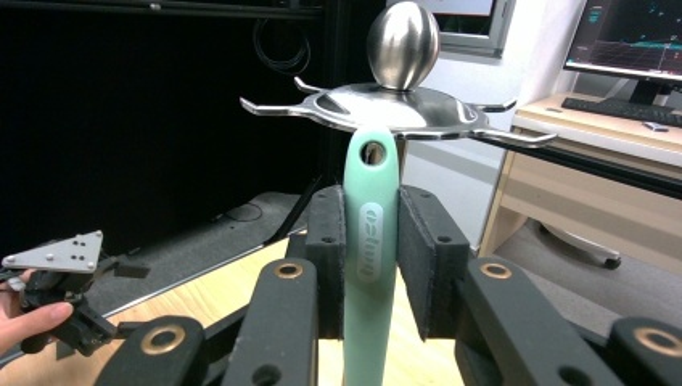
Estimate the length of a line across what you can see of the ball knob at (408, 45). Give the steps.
Actual size ≈ 3.0 cm
Endpoints: (367, 45), (438, 45)
Size in the image = 438 − 367 = 71 px
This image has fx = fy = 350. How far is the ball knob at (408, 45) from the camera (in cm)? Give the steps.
Depth = focal length × actual size / size in the image = 350 × 3.0 / 71 = 14.8 cm
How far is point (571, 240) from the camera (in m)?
1.72
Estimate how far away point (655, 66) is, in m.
1.31
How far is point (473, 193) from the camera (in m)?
1.54
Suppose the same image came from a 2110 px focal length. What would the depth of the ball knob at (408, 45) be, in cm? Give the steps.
Depth = focal length × actual size / size in the image = 2110 × 3.0 / 71 = 89.2 cm
